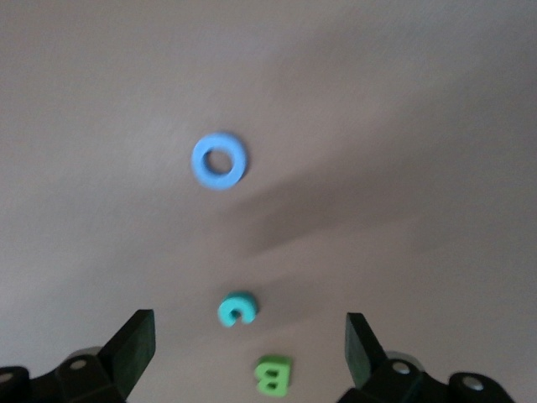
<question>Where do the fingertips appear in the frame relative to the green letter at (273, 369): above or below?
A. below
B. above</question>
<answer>B. above</answer>
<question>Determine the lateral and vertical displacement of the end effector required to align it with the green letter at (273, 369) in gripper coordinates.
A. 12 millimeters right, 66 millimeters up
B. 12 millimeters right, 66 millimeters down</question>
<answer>B. 12 millimeters right, 66 millimeters down</answer>
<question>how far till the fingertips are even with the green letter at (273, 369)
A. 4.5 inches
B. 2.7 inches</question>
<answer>B. 2.7 inches</answer>
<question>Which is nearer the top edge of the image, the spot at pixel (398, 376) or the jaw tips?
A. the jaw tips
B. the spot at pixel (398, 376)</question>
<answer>A. the jaw tips</answer>
